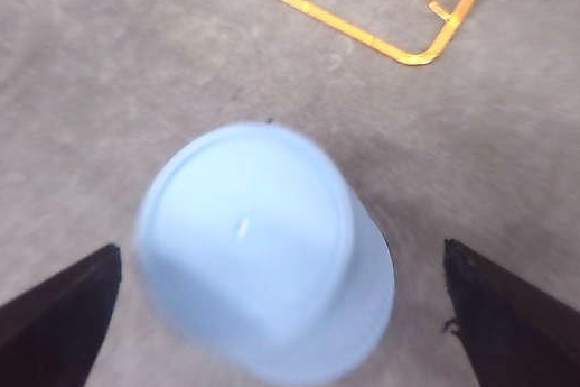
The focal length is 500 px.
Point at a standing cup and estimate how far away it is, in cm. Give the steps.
Position in the image: (256, 246)
Edge pixels: (172, 326), (356, 197)
Size in the image = sqrt((356 - 172)**2 + (326 - 197)**2) = 225 px
Actual size ~ 5.5 cm
Distance = focal length * actual size / size in the image = 500 * 5.5 / 225 = 12.2 cm
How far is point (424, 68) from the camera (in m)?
0.253
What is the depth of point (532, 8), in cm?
25.7
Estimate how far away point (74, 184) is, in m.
0.260
